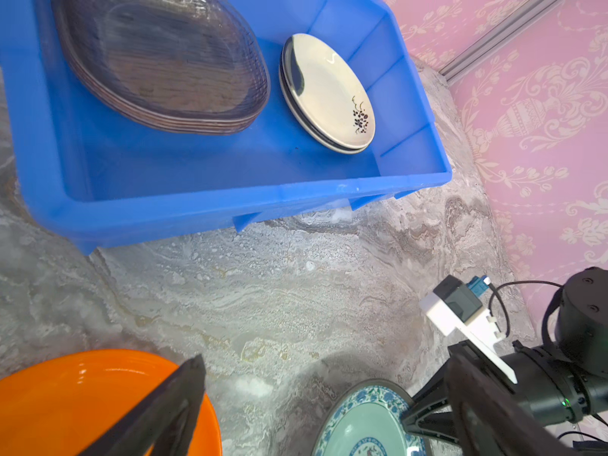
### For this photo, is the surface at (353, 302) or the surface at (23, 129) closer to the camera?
The surface at (23, 129)

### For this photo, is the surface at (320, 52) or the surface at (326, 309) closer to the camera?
The surface at (326, 309)

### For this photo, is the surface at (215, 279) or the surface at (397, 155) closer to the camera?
The surface at (215, 279)

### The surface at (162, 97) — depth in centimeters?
21.7 centimetres

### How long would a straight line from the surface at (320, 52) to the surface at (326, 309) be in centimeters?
30.7 centimetres

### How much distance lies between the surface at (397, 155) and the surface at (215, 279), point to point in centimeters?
28.2 centimetres

